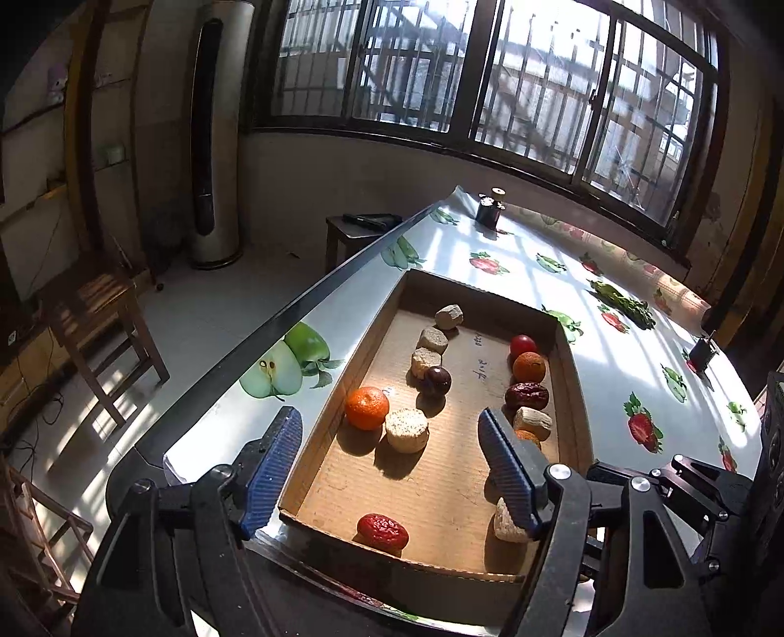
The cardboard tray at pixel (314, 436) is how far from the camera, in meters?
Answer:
0.177
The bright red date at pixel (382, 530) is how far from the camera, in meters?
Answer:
0.150
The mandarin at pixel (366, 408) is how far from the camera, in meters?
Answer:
0.210
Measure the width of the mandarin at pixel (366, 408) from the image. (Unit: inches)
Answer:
1.3
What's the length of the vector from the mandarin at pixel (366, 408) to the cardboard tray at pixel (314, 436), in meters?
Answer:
0.046
